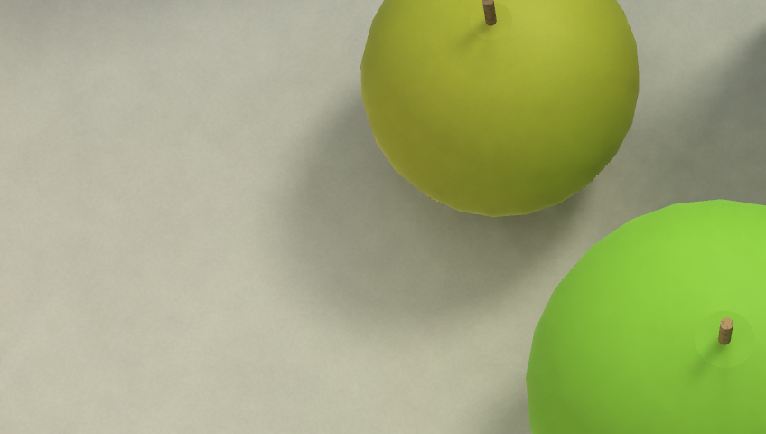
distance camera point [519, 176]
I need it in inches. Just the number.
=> 17.6
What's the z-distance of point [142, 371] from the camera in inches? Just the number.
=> 19.1
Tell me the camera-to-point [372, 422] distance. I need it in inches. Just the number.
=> 18.7
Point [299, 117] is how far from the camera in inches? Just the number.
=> 19.9
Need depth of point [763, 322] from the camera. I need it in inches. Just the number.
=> 15.5
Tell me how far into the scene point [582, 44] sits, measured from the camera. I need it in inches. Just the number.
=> 17.4
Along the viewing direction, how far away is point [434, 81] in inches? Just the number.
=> 17.4
